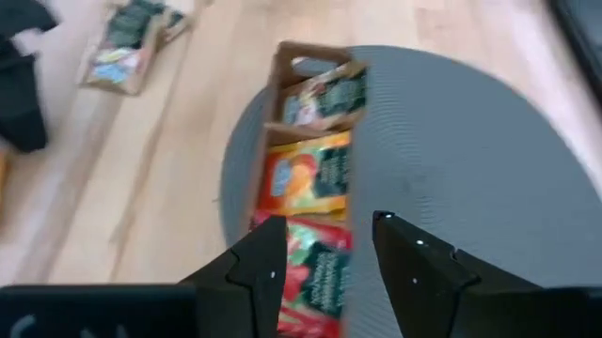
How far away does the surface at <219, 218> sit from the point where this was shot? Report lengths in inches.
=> 10 inches.
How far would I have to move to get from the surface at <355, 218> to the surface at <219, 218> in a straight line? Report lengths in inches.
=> 5 inches.
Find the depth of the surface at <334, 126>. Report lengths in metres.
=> 0.25 metres.
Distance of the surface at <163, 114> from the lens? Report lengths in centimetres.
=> 31 centimetres.
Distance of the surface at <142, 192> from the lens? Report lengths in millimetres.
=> 266 millimetres.
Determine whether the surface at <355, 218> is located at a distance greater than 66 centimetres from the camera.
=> No.
